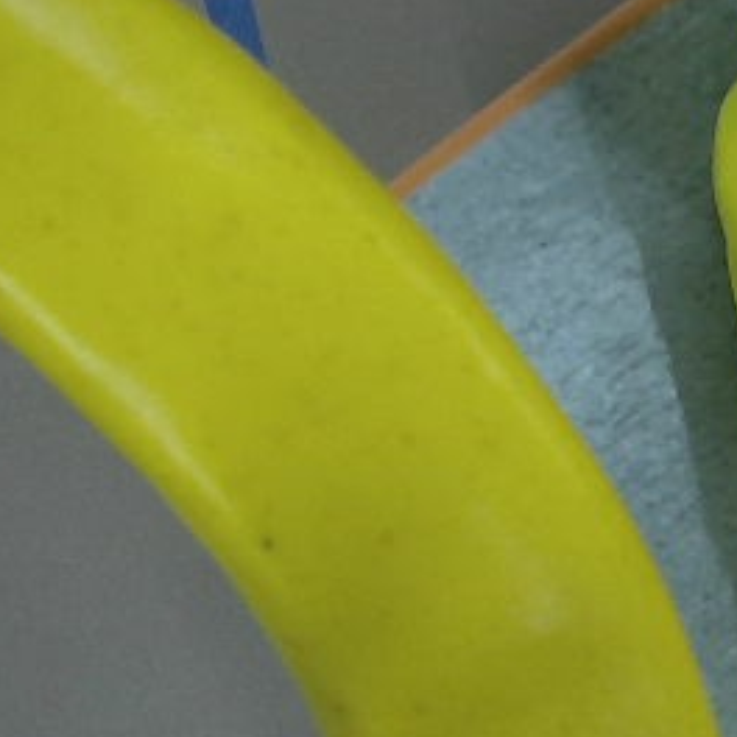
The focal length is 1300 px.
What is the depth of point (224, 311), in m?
0.119
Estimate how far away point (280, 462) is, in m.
0.120
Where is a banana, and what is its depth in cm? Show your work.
Position in the image: (85, 163)
Opposite edges: (73, 400), (359, 163)
Size in the image = sqrt((359 - 73)**2 + (400 - 163)**2) = 371 px
True size ~ 3.5 cm
Depth = focal length * true size / size in the image = 1300 * 3.5 / 371 = 12.3 cm
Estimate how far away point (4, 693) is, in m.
0.286
